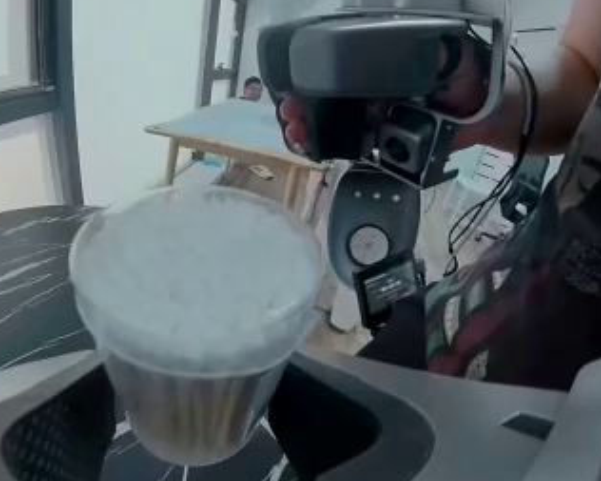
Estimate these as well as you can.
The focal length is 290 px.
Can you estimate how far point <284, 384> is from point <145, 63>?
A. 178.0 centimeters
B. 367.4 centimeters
A.
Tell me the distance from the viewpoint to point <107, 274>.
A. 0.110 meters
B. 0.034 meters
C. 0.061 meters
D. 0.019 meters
C.
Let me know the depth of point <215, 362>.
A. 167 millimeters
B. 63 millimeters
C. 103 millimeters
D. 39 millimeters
B.
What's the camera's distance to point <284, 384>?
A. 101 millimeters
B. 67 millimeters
A.
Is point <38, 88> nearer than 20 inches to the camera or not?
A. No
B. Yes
A.
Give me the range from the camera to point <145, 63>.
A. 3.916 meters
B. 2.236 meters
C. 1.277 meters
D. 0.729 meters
C.
